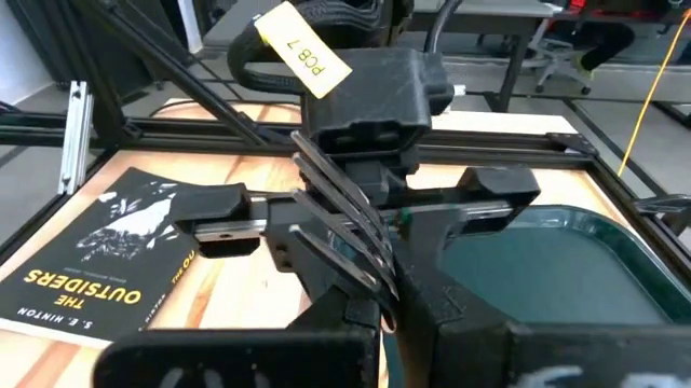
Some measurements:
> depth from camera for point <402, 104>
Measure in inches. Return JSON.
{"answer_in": 5.4}
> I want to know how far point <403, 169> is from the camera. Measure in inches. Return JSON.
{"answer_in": 6.8}
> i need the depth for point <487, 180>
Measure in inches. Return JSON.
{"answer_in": 6.5}
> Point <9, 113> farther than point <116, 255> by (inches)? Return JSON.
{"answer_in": 7.6}
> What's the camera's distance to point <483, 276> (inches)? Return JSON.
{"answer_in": 14.4}
